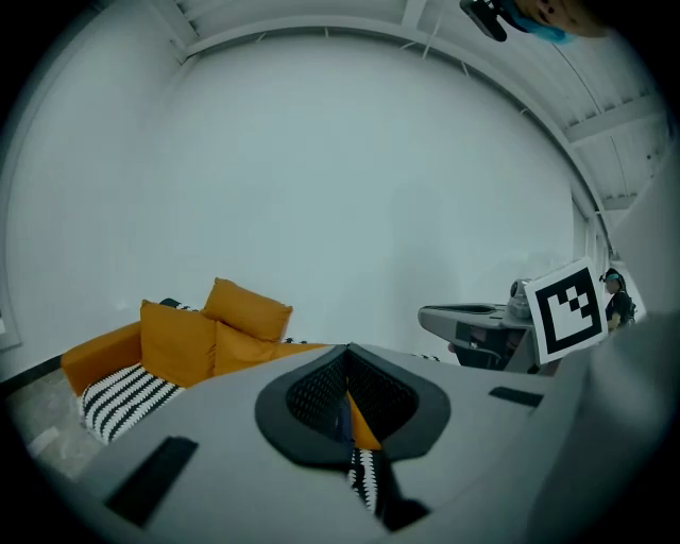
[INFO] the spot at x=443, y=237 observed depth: 66.0 cm
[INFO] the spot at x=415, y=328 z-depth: 68.4 cm
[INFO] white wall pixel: x=350, y=191
